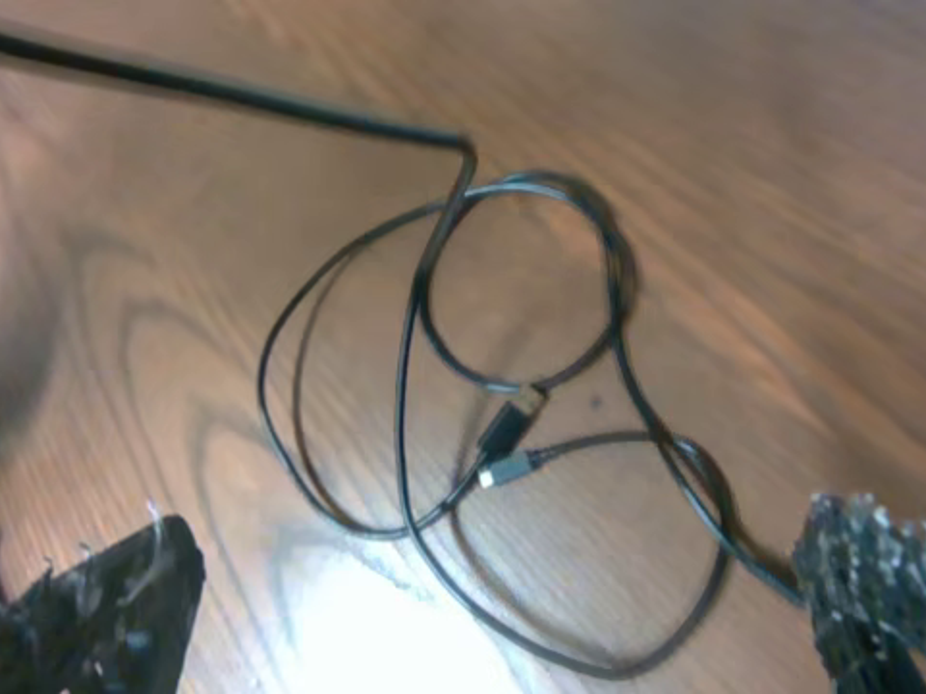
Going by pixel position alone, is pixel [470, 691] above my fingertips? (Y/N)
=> N
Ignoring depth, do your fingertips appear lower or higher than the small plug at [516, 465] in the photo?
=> Lower
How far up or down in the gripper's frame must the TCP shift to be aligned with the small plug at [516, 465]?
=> 11.1 centimeters down
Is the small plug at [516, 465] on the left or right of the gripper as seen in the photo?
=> Right
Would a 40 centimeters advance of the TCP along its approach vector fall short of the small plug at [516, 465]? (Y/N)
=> N
